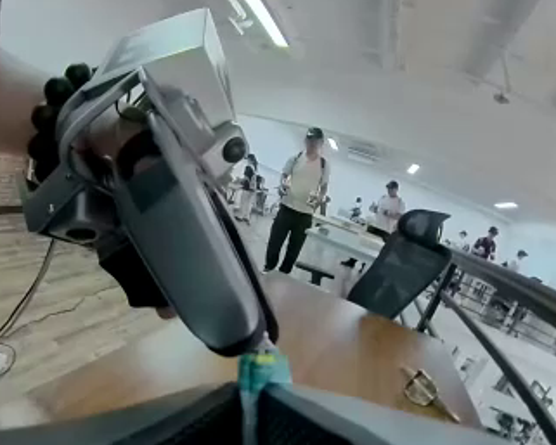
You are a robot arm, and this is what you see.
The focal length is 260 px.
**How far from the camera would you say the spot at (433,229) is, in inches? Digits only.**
42.3

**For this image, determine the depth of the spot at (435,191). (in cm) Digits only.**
414.6

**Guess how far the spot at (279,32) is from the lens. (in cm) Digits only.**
280.5

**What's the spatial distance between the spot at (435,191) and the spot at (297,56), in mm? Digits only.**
3234

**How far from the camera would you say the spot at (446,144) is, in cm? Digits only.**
361.9

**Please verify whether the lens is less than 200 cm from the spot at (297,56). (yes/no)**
No

